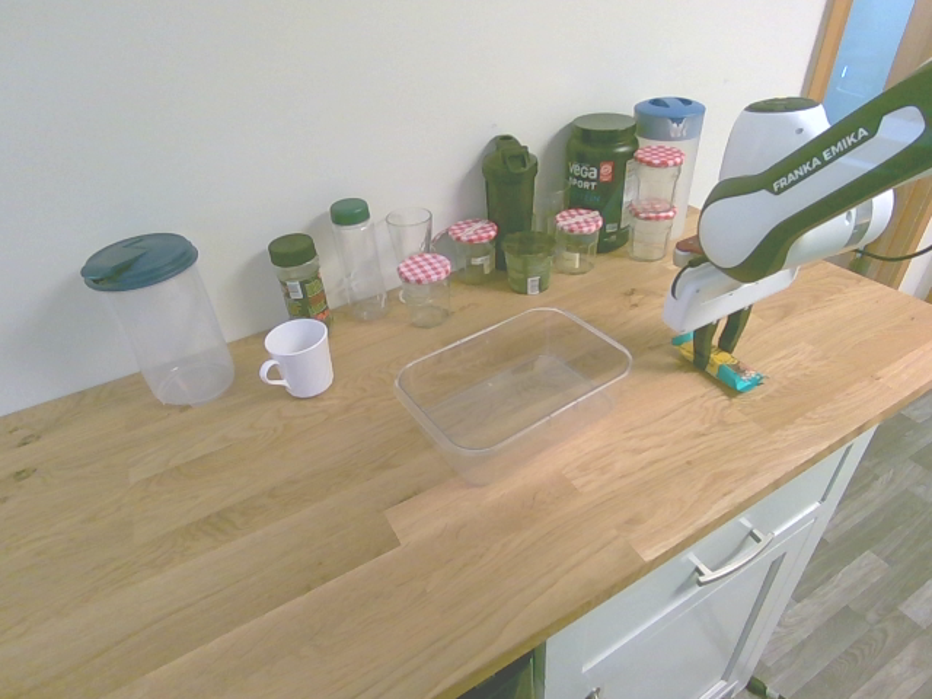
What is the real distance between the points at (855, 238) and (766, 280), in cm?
18.8
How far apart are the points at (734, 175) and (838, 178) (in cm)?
18.6
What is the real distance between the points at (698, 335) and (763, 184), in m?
0.306
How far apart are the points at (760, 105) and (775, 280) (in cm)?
23.7
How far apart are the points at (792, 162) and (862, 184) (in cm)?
5.8
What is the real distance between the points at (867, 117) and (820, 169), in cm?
4.5
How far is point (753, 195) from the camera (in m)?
0.490
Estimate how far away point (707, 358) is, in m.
0.764
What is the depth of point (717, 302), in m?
0.687
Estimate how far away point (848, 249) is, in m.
0.540
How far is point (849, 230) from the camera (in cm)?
51.5
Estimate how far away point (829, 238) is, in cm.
51.1
